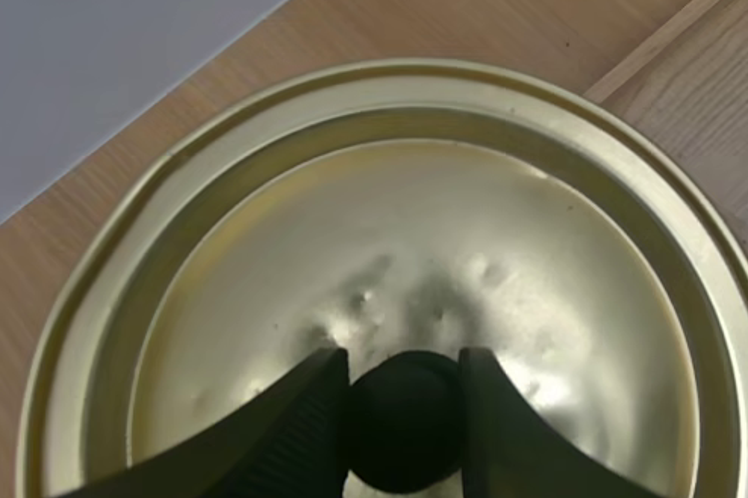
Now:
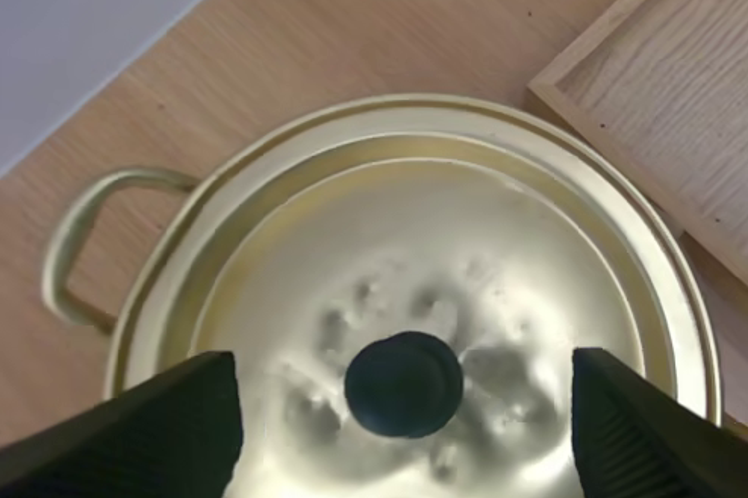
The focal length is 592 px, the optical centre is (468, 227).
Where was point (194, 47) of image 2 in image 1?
[252, 63]
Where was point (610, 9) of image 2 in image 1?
[646, 42]
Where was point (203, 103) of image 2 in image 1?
hidden
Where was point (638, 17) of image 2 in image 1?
[671, 51]
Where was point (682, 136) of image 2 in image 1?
[711, 162]
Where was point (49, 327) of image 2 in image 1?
hidden
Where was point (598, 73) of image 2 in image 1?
[633, 101]
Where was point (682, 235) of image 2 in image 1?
hidden
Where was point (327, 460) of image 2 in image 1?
hidden
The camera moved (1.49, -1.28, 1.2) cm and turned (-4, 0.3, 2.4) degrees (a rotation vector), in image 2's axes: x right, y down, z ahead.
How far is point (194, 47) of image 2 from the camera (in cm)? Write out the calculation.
Match in image 1: (252, 63)
Lens distortion: small
With the camera's turn undone = (252, 63) rotated by (4, -0.3, -2.4) degrees = (236, 27)
Shift in x = 236 − 194 = 42 px
Pixels from centre = 236 − 468 = -232 px
Depth = (focal length × move right − pixels from centre × move ahead) ÷ shift = (592 × 1.49 − (-232) × 1.2) ÷ 42 = (882.08 − (-278.4)) ÷ 42 = 1160.48 ÷ 42 = 27.6 cm
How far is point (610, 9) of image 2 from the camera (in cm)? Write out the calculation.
Match in image 1: (646, 42)
Lens distortion: small
With the camera's turn undone = (646, 42) rotated by (4, -0.3, -2.4) degrees = (638, -12)
Shift in x = 638 − 610 = 28 px
Pixels from centre = 638 − 468 = 170 px
Depth = (focal length × move right − pixels from centre × move ahead) ÷ shift = (592 × 1.49 − 170 × 1.2) ÷ 28 = (882.08 − 204) ÷ 28 = 678.08 ÷ 28 = 24.2 cm
